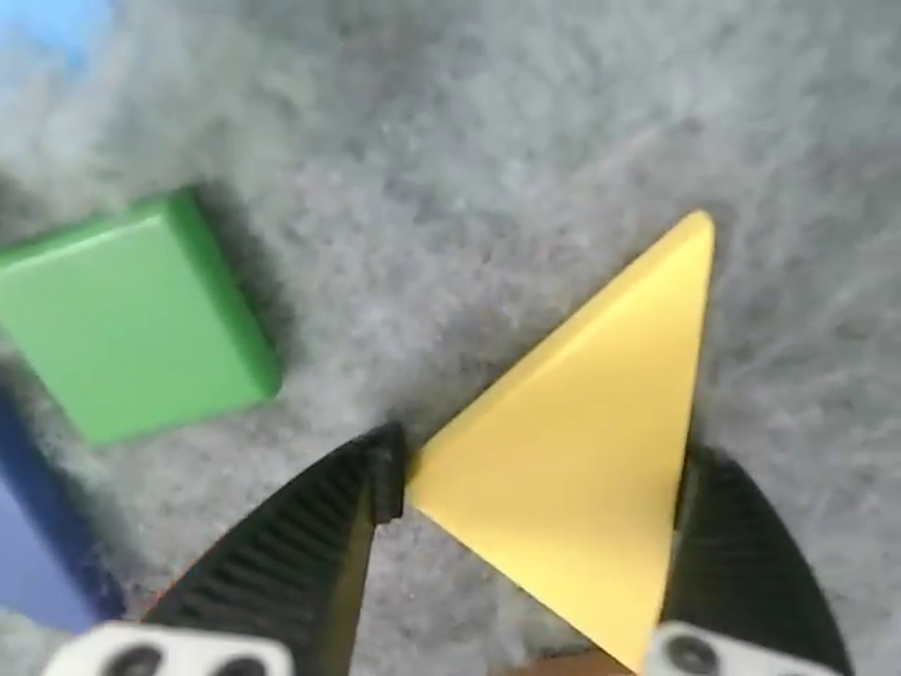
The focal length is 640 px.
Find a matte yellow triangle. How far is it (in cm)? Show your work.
Position in the image: (552, 478)
Edges: (462, 412), (684, 444)
Size in the image = sqrt((684 - 462)^2 + (444 - 412)^2) = 224 px
True size ≈ 3.9 cm
Depth = focal length * true size / size in the image = 640 * 3.9 / 224 = 11.1 cm
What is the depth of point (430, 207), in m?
0.10
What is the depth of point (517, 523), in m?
0.12
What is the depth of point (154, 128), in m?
0.10
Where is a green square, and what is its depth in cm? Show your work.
Position in the image: (123, 309)
Edges: (97, 220), (167, 425)
Size in the image = sqrt((167 - 97)^2 + (425 - 220)^2) = 217 px
True size ≈ 3.6 cm
Depth = focal length * true size / size in the image = 640 * 3.6 / 217 = 10.6 cm
